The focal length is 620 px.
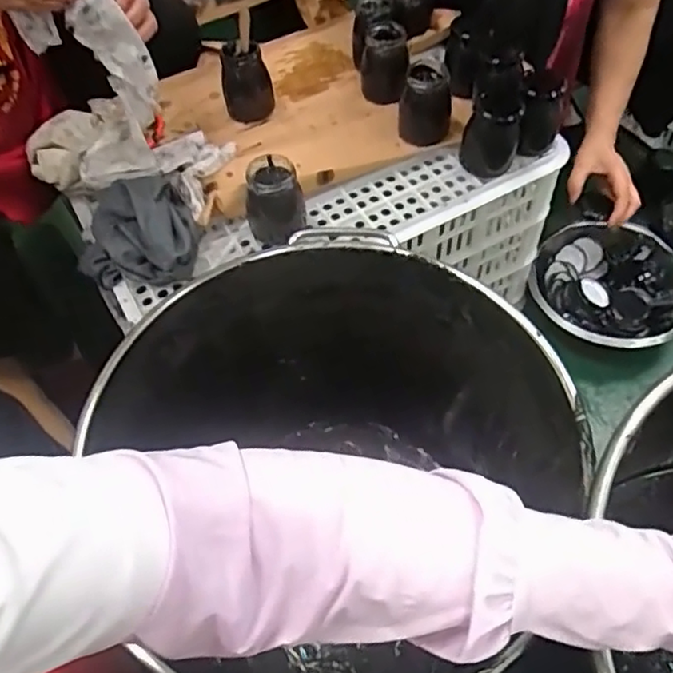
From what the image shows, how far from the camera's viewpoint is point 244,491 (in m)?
0.286

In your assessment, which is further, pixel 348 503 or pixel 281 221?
pixel 281 221

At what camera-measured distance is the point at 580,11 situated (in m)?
1.042

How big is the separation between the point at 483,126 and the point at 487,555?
1.959ft

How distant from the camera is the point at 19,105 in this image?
33.33 inches

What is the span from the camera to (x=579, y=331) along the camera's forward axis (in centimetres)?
95.9

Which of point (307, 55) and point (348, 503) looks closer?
point (348, 503)

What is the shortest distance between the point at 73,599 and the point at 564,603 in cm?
20.8

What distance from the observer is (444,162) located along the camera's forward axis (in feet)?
2.649

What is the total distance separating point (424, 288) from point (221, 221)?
0.281m

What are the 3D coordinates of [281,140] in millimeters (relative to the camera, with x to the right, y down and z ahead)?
(-72, -258, 822)

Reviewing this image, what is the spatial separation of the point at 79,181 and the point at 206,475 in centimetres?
59.9

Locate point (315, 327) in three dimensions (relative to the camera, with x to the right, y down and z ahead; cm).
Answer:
(-2.4, -1.1, 71.4)

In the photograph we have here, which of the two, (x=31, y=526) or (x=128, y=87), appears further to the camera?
(x=128, y=87)

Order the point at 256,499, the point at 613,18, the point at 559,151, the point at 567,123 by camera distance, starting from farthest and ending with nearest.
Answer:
the point at 567,123, the point at 613,18, the point at 559,151, the point at 256,499

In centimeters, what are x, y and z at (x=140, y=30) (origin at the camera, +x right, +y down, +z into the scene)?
(-21.4, -33.3, 68.1)

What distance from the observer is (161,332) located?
605 millimetres

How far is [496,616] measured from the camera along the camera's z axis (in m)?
0.285

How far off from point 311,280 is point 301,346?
113mm

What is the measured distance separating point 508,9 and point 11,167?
67.7 centimetres

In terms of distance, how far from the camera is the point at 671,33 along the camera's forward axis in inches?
40.18

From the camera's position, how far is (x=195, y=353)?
0.654 metres

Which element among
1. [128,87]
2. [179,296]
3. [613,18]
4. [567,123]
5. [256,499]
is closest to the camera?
[256,499]
